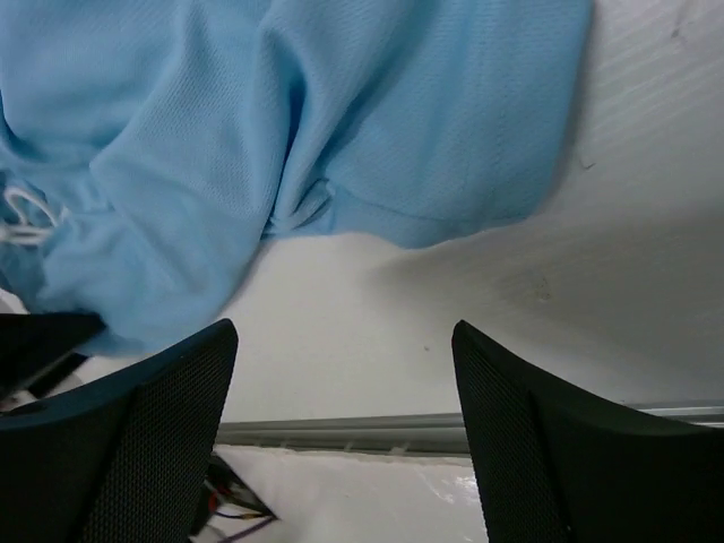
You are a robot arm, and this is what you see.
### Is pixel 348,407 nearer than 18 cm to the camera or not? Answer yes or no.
no

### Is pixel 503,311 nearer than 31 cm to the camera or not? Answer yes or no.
yes

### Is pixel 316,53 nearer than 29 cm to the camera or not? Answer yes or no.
yes

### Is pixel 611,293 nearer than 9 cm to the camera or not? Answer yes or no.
no

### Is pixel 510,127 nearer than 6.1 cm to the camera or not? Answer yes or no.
no

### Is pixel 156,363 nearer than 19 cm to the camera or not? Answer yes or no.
yes

